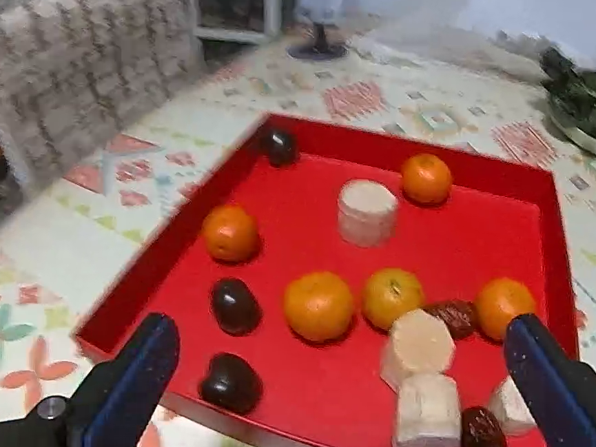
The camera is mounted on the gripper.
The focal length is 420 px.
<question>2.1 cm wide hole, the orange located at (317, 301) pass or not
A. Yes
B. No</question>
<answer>B</answer>
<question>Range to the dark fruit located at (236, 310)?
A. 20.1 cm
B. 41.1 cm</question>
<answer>A</answer>
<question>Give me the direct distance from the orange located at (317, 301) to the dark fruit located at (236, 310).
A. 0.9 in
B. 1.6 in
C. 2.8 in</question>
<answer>B</answer>
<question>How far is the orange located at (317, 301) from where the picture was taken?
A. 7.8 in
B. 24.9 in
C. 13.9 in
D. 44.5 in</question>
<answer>A</answer>
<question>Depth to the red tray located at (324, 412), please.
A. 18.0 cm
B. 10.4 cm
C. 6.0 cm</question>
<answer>A</answer>
